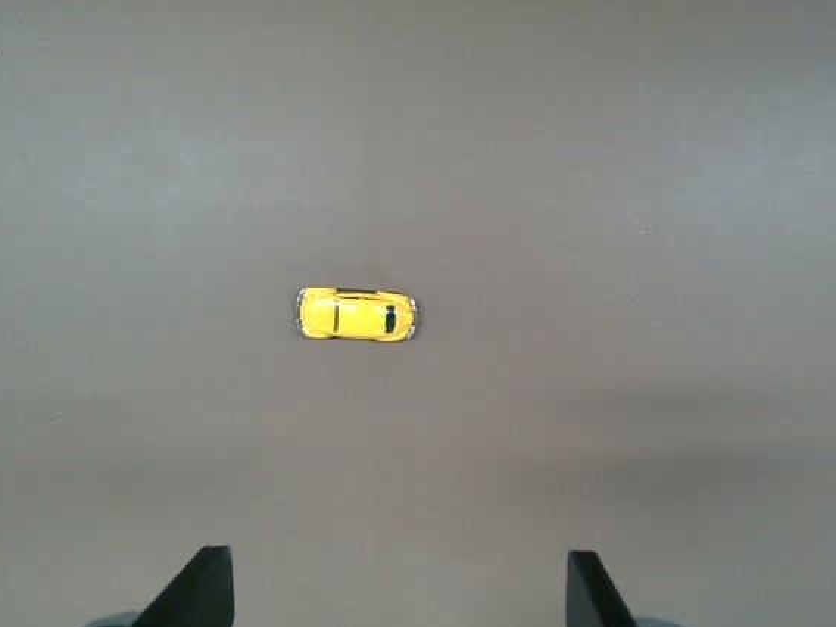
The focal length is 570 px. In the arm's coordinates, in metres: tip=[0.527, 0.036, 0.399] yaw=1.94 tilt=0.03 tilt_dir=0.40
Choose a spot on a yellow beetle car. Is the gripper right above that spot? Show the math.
Yellow beetle car: at (328, 312)
Spot straight below the gripper: (426, 359)
Error right in the picture ~ -0.087 m
Error up in the picture ~ 0.049 m
Picture right, in the arm's axes = (cos(yaw), sin(yaw)) = (cos(1.94), sin(1.94)) = (-0.361, 0.933)
Picture up, in the arm's axes = (-sin(yaw), cos(yaw)) = (-0.933, -0.361)
Move = error right * picture right + error up * picture up = -0.087 * (-0.361, 0.933) + 0.049 * (-0.933, -0.361) = (-0.014, -0.099) m
New position = tip + move = (0.527, 0.036) + (-0.014, -0.099) = (0.513, -0.063) m
Length of the move = sqrt((-0.014)**2 + (-0.099)**2) = 0.100 m
Lined up (within 0.02 m)? 0.100 >= 0.02, so no
